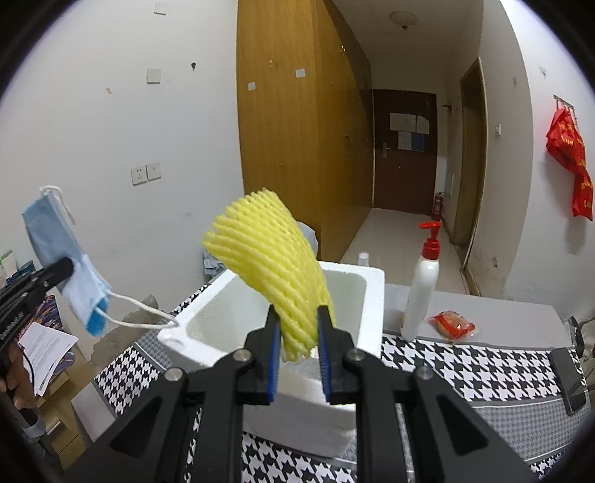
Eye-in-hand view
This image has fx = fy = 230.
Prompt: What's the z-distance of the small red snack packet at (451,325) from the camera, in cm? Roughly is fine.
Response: 32

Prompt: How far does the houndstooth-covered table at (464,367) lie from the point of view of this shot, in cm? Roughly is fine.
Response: 26

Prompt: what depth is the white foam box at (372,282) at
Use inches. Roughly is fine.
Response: 9

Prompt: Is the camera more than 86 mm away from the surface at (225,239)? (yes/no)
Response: Yes.

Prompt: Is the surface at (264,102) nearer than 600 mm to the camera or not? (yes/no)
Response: No.

